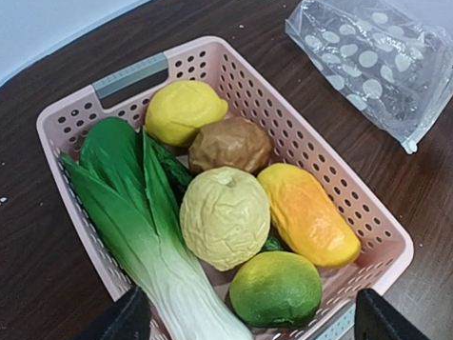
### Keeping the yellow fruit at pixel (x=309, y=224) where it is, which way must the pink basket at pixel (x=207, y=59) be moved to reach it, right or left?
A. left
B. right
B

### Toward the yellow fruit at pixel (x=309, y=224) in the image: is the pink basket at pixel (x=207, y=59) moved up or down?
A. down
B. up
A

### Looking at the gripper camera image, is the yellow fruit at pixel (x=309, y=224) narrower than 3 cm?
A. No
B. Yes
A

